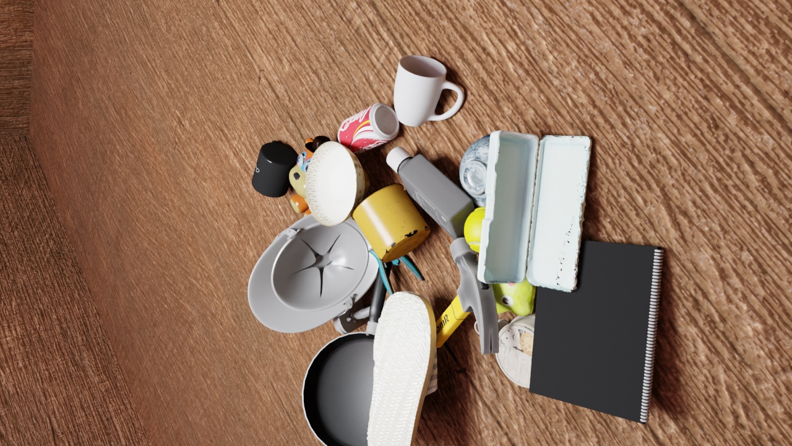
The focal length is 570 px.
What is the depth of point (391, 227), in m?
0.896
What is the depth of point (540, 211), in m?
0.685
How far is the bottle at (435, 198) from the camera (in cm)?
86.6
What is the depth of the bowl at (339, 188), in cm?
98.1
